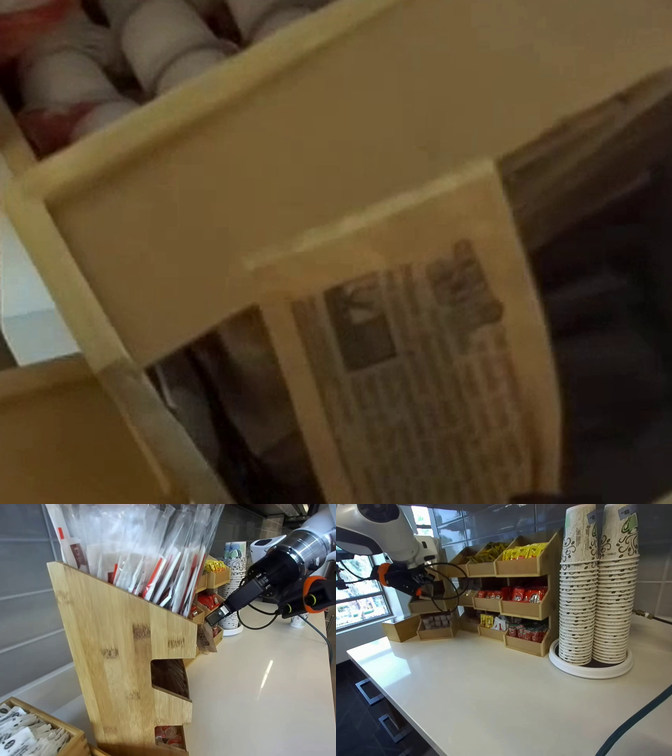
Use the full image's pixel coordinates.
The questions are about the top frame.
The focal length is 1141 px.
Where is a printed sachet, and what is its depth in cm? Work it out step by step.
Location: (424, 381)
Opposite edges: (299, 428), (548, 338)
Span in pixels = sqrt((548 - 299)^2 + (428 - 338)^2) = 265 px
Physical span ≈ 4.2 cm
Depth = focal length * physical span / span in pixels = 1141 * 4.2 / 265 = 18.1 cm
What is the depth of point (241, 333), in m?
0.250
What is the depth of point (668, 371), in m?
0.361
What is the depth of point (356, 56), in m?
0.254
